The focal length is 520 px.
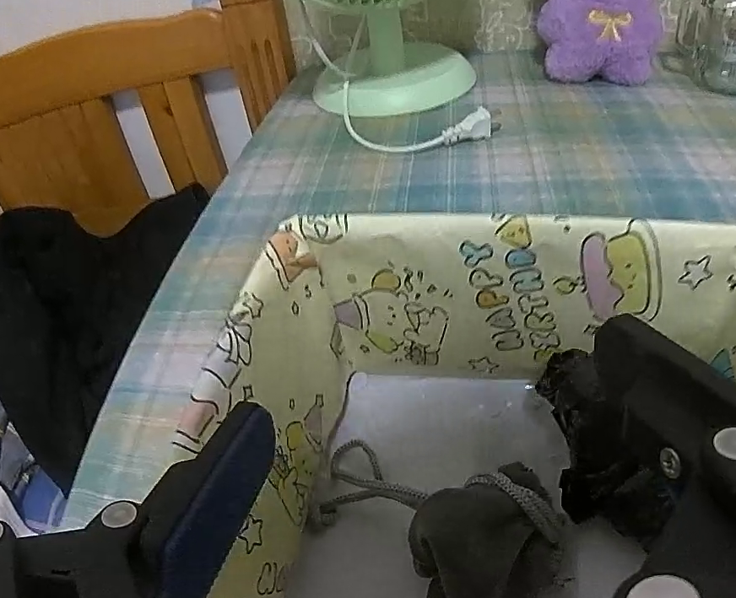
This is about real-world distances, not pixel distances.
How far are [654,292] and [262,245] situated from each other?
10.11 inches

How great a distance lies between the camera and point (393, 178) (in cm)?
39.0

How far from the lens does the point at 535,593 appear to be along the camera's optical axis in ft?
0.505

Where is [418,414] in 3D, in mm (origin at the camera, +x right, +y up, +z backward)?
(22, -52, -230)

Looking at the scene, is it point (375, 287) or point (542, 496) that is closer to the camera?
point (542, 496)

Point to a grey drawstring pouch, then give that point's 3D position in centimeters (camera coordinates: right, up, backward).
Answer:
[484,554], at (3.3, -8.1, -14.7)

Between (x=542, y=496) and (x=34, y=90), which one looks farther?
(x=34, y=90)

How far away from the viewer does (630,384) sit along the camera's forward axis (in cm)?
8.4

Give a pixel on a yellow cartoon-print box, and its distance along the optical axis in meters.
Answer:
(500, 267), 0.186 meters

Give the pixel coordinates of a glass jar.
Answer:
(733, 27)

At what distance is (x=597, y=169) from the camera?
1.180 feet

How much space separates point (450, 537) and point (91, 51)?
742 millimetres

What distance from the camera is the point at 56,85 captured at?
63.8cm

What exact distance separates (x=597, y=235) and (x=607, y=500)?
0.098m

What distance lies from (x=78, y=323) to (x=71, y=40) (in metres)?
0.393

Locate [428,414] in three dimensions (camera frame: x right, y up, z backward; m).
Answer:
(0.026, -0.052, -0.229)

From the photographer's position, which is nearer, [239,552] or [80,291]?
[239,552]

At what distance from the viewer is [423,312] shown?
0.687 feet

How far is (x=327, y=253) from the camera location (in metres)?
0.201

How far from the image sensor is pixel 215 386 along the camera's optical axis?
149 mm
